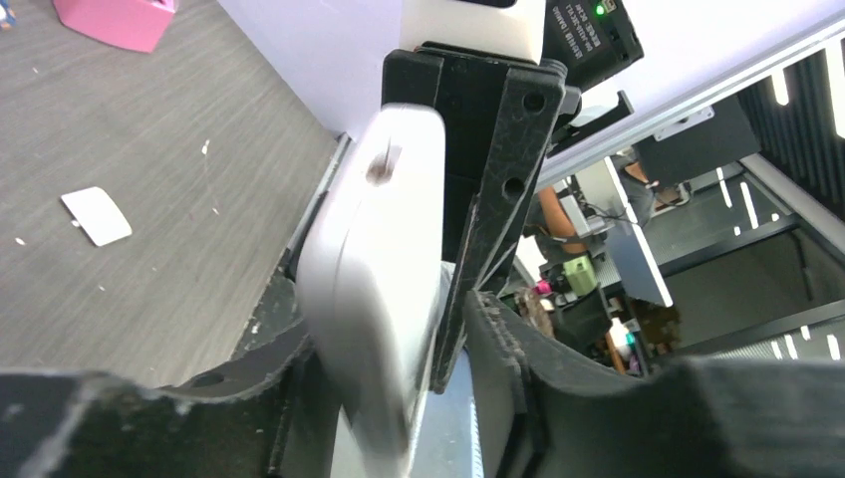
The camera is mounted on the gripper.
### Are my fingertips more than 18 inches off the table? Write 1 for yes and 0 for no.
0

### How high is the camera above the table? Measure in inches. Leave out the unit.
14.5

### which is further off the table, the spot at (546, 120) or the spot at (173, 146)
spot at (546, 120)

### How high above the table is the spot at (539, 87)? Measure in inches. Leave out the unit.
14.5

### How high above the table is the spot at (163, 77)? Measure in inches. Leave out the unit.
0.0

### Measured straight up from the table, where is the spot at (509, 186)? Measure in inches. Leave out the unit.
13.4

